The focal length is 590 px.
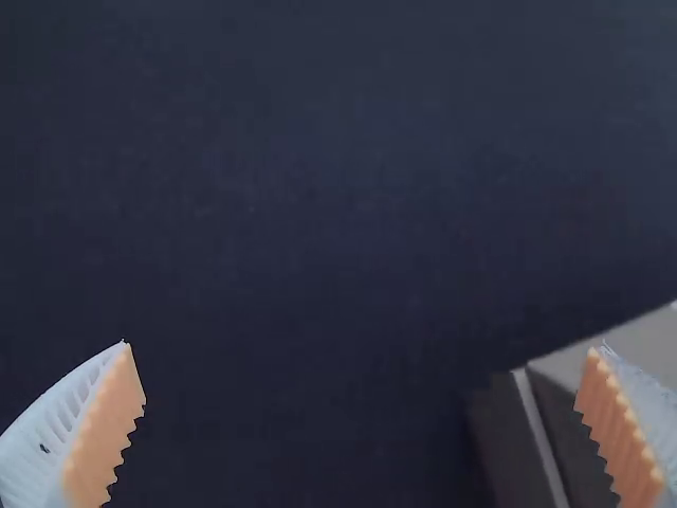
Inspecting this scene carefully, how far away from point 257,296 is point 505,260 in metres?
0.157

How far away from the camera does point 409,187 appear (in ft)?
1.249

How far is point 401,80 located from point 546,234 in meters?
0.154

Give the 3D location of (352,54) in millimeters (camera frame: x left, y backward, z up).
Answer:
(9, -420, 160)

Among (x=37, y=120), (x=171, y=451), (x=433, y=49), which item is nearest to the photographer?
(x=171, y=451)

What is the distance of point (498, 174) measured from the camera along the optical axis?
15.49 inches

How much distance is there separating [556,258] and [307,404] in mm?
188

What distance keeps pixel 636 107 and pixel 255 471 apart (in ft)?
1.357

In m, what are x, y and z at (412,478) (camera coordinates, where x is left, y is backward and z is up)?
(-0.027, -0.310, -0.121)

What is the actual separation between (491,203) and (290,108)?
15.4 centimetres

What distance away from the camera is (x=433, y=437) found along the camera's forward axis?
32.1 cm

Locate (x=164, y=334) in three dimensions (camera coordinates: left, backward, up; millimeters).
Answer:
(119, -326, -42)

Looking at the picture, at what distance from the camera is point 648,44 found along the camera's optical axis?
481 mm

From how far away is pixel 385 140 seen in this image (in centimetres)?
39.3

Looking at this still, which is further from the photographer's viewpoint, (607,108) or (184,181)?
(607,108)

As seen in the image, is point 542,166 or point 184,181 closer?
point 184,181

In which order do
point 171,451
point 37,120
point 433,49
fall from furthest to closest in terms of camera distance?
1. point 433,49
2. point 37,120
3. point 171,451

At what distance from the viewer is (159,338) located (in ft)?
1.066

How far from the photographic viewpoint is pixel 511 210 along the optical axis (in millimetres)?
383

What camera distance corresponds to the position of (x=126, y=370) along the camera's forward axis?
124 millimetres

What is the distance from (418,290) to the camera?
13.93 inches

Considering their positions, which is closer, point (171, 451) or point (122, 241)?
point (171, 451)

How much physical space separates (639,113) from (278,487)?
1.333 feet
